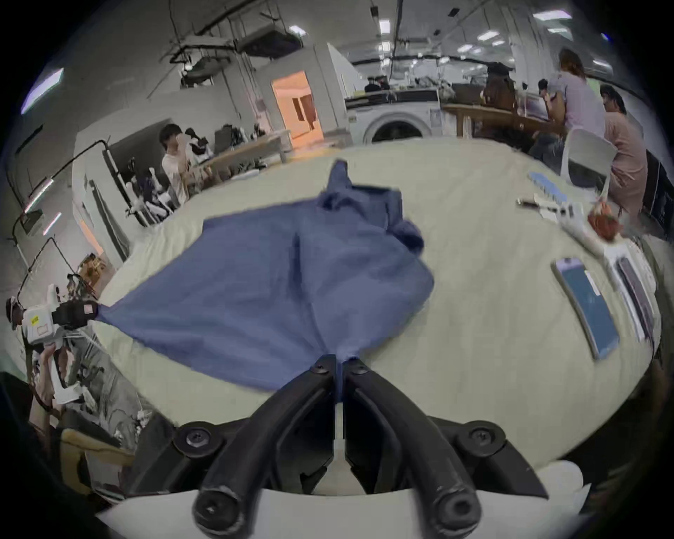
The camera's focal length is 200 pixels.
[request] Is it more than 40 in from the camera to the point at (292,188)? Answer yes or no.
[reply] No.
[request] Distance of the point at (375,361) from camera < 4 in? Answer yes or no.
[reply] No.
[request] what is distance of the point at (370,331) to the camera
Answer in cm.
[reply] 14.9 cm.
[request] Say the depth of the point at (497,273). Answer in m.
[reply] 0.188 m.
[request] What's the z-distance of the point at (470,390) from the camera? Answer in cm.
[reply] 12.1 cm.
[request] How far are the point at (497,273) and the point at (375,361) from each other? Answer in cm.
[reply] 17.6 cm.
